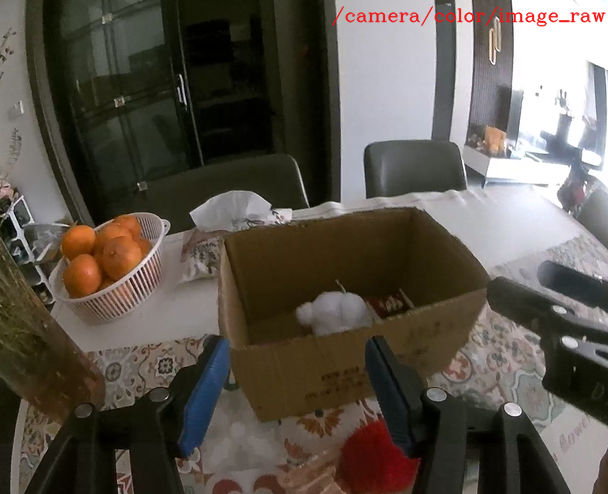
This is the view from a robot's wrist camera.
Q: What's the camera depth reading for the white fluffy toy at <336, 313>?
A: 28cm
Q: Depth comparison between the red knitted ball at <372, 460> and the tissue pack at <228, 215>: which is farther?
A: the tissue pack
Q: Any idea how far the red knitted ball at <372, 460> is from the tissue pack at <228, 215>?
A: 41cm
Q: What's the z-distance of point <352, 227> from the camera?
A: 31cm
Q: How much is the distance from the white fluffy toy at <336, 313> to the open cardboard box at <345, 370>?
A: 7cm
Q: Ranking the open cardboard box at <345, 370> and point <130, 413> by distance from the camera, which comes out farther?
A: the open cardboard box at <345, 370>
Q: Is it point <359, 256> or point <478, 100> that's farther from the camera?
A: point <478, 100>
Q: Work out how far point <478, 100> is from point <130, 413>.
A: 321cm
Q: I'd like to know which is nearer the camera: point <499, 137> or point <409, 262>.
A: point <409, 262>
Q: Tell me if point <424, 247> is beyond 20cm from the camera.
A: yes
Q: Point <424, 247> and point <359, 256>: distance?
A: 8cm
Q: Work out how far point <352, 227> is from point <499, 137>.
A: 272cm
